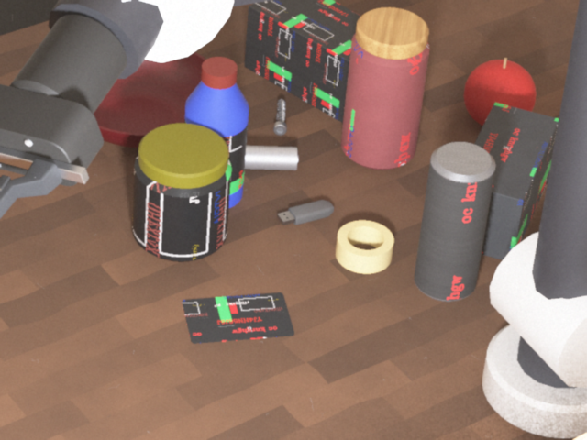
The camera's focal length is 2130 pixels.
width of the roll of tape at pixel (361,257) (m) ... 0.05
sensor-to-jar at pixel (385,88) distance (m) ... 1.87
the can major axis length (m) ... 0.14
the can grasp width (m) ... 0.05
